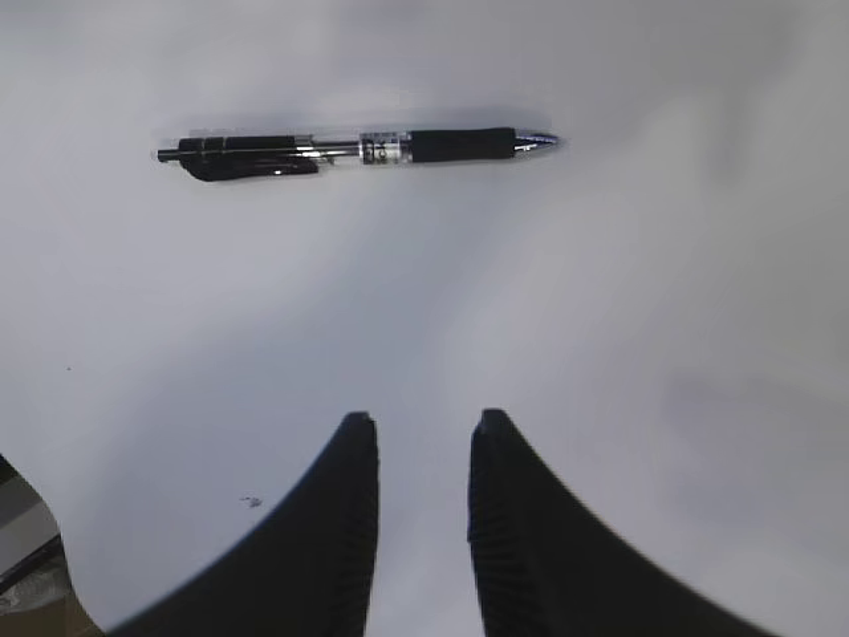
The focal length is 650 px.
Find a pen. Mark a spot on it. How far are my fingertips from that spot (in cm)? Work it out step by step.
Where the fingertips would meet: pixel (420, 429), depth ≈ 12.1 cm
Pen: pixel (210, 158), depth ≈ 23.7 cm
Ahead = object depth - fingertip depth = 23.7 - 12.1 = 11.6 cm
Right of the fingertips ≈ -7.7 cm
Down from the fingertips ≈ -7.4 cm
Distance = √(ahead² + right² + down²) = √(11.6² + (-7.7)² + (-7.4)²) = 15.8 cm
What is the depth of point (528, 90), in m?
0.242
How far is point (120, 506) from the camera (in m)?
0.279
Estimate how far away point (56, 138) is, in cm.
24.6
